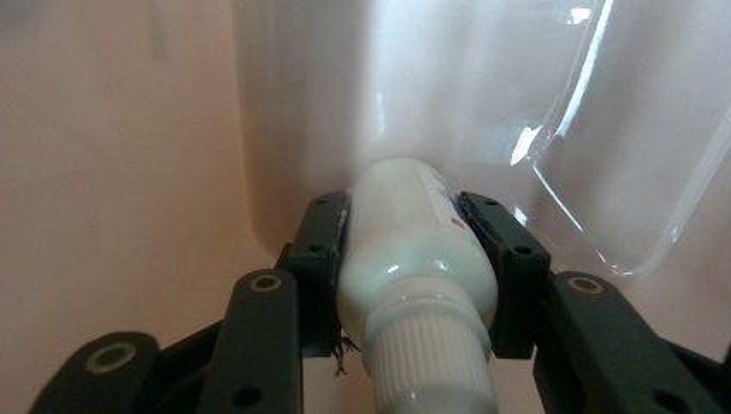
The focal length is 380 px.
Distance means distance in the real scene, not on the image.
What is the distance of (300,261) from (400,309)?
0.92 inches

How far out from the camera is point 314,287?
0.076 m

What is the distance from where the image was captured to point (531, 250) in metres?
0.075

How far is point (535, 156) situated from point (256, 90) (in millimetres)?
86

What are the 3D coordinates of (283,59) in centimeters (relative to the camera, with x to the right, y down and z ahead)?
(-2.3, -4.1, 10.5)

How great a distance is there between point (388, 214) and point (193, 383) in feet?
0.154

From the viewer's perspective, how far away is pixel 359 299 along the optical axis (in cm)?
7.2

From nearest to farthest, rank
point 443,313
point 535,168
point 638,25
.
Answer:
1. point 443,313
2. point 638,25
3. point 535,168

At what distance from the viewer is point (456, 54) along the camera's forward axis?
102mm

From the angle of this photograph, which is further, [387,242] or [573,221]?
[573,221]

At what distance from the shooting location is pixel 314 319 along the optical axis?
0.256ft

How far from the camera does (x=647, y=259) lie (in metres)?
0.129

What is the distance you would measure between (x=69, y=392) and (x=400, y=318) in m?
0.048

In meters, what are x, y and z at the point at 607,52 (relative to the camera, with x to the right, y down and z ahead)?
(0.064, -0.041, 0.099)

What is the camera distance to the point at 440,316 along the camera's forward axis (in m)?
0.062

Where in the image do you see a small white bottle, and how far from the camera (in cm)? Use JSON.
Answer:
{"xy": [414, 250], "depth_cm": 7.0}

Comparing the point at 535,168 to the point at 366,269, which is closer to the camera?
the point at 366,269

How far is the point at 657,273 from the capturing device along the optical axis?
0.432 feet
